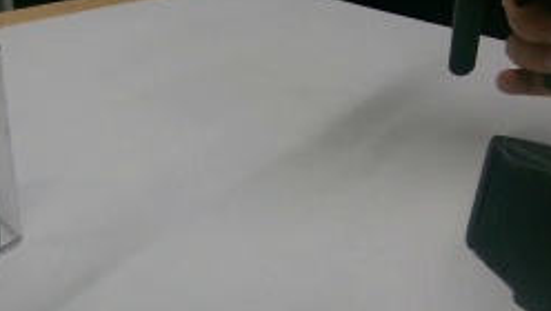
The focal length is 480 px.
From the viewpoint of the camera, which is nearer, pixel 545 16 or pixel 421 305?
pixel 421 305

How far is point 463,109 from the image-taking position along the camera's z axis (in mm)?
404

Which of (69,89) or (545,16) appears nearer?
(545,16)

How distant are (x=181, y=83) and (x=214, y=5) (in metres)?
0.234

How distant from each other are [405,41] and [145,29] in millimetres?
276

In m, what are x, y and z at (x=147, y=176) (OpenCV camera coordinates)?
(-0.069, 0.011, 0.252)

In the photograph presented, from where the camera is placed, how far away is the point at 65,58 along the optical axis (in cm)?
36.7

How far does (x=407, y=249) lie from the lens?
24.0cm

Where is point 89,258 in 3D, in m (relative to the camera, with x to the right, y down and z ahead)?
(-0.079, 0.044, 0.194)

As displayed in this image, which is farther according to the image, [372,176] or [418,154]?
[418,154]

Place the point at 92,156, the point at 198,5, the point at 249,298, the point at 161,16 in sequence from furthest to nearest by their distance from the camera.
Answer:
the point at 198,5, the point at 161,16, the point at 92,156, the point at 249,298

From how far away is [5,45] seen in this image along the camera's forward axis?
0.368m

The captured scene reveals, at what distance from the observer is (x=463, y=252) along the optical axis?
0.245 m

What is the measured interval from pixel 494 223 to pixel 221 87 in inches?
11.75

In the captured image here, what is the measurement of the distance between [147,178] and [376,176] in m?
0.133

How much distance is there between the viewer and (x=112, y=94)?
0.328 metres

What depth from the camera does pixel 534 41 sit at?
29.9 centimetres

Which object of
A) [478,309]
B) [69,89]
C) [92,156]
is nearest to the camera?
[478,309]

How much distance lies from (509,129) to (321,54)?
17.2 centimetres

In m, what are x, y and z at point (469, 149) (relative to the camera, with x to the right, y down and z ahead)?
(0.126, -0.003, 0.344)

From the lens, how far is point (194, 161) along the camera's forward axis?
274 mm

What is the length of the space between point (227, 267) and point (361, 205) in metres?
0.090

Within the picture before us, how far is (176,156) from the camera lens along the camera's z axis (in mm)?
274
